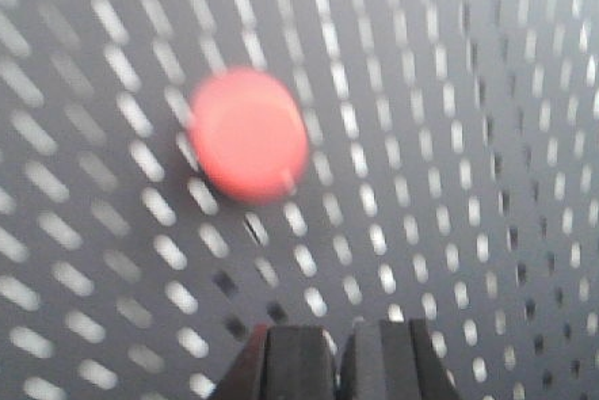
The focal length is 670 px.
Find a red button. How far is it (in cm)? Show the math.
Pixel: (248, 136)
Opposite edges: (196, 155), (301, 117)
Apparent size = sqrt((301 - 196)^2 + (155 - 117)^2) = 112 px
Actual size: about 3.7 cm
Depth = focal length * actual size / apparent size = 670 * 3.7 / 112 = 22.1 cm
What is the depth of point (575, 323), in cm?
31.7
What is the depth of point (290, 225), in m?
0.26
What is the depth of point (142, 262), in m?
0.24
